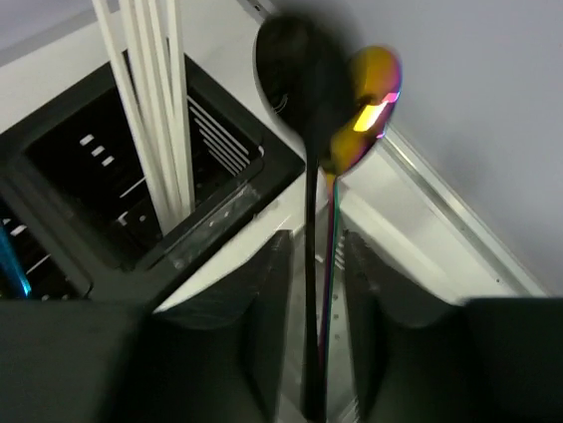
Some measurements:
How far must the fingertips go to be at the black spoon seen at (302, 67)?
~63 millimeters.
